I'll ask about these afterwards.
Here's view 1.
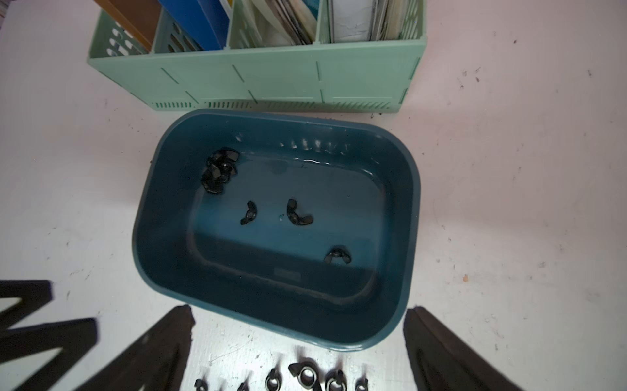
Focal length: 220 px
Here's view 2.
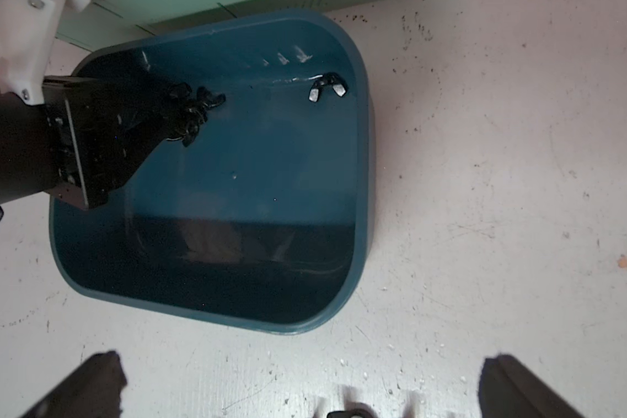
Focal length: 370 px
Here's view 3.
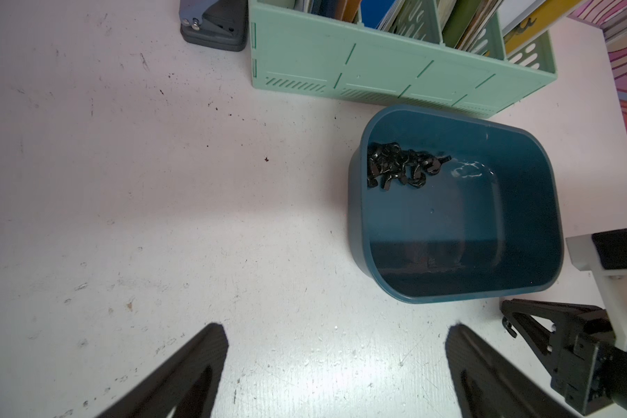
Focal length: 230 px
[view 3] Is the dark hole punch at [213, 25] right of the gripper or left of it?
left

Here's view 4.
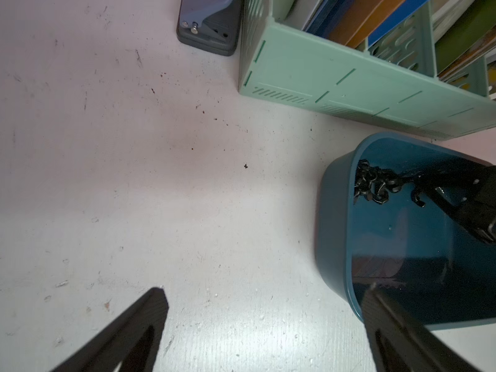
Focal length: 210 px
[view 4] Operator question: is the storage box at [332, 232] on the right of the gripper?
yes

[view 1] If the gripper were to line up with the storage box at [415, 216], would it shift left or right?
right

